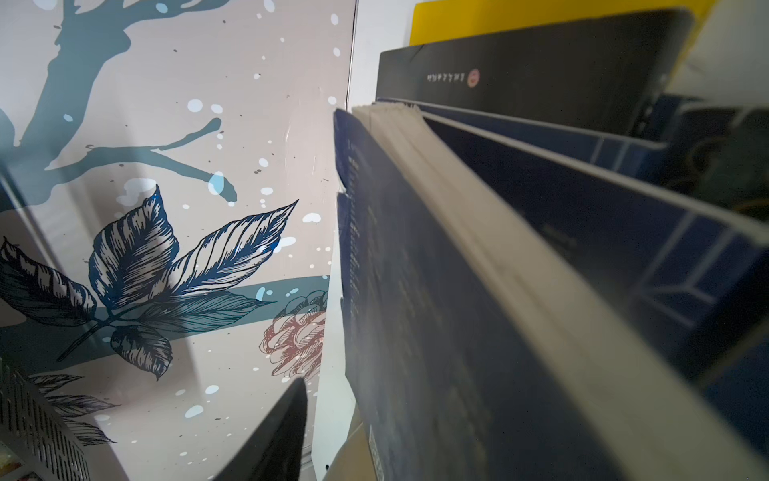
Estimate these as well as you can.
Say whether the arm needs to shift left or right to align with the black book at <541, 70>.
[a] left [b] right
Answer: b
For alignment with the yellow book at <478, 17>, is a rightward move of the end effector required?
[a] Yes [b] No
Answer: a
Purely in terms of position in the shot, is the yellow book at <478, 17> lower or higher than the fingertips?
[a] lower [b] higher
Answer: b
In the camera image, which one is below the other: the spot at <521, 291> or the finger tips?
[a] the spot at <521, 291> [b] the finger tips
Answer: b
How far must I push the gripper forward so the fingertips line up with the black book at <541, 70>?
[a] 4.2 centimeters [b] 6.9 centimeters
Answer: a
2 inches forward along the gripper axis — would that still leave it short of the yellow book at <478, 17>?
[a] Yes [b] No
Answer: a
